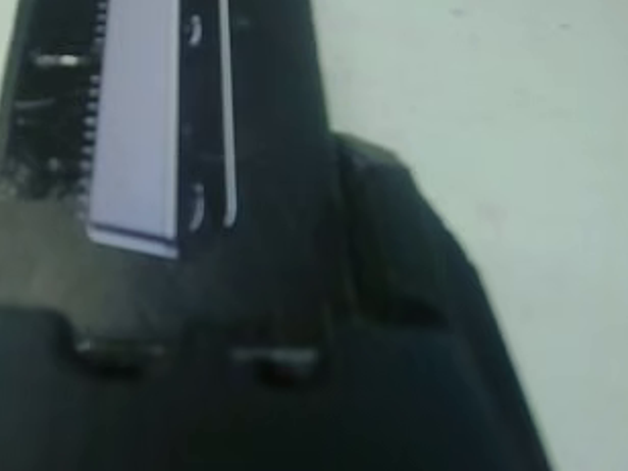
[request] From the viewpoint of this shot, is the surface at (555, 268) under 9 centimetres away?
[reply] no
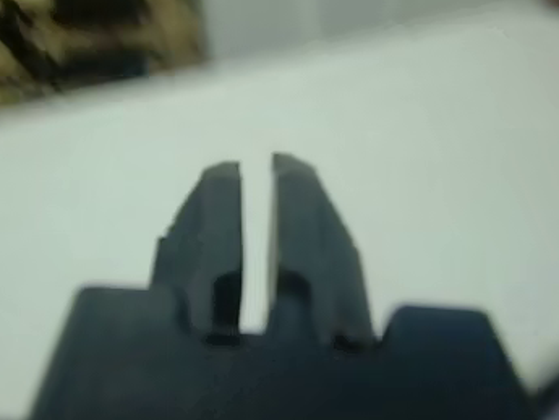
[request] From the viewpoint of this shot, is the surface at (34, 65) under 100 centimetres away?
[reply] no
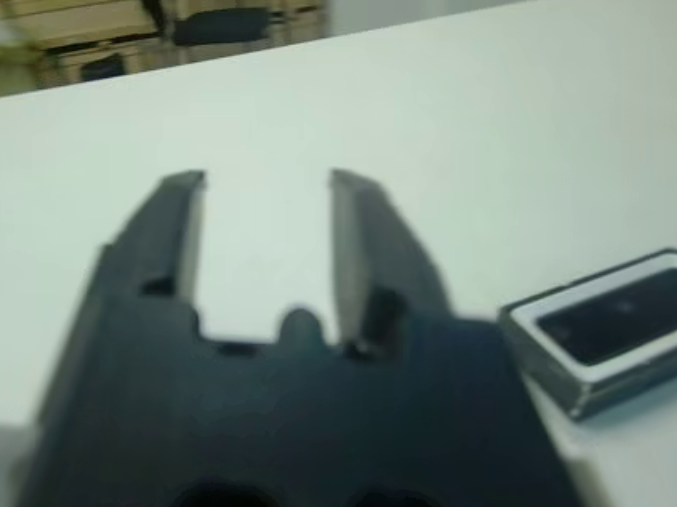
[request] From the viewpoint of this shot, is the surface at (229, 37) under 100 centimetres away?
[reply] no
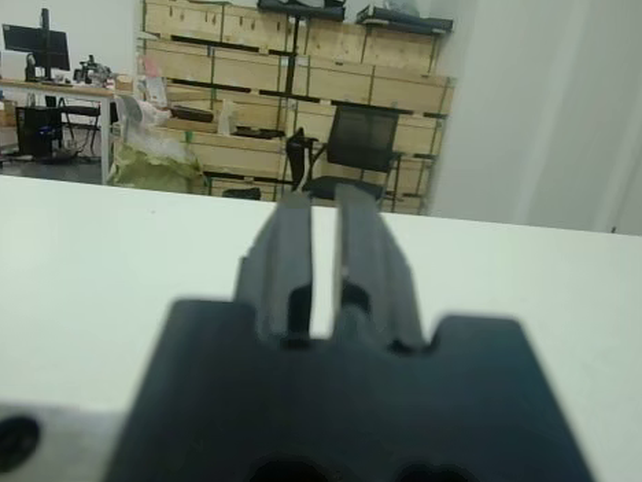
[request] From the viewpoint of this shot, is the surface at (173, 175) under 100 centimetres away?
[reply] no
